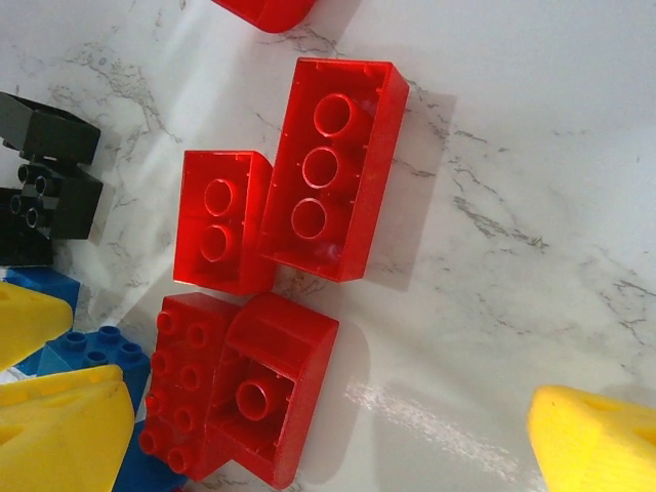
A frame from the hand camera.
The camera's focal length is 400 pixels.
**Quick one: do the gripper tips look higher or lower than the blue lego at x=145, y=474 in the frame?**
In the frame, the gripper tips appear higher than the blue lego at x=145, y=474.

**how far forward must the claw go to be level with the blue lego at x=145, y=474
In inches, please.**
About 1.4 in.

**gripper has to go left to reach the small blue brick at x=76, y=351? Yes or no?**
yes

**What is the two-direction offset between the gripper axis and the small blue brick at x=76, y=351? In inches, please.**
The gripper should go 4.3 in left and 1.5 in down.

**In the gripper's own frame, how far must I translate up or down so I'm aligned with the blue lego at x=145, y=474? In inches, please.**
The gripper's vertical error to the blue lego at x=145, y=474, expressed in its own frame, is 2.9 in down.

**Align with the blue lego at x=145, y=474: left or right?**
Left, no doubt.

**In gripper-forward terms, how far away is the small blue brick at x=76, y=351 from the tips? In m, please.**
That'd be 0.066 m.

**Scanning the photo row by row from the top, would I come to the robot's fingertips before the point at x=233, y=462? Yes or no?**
Yes.

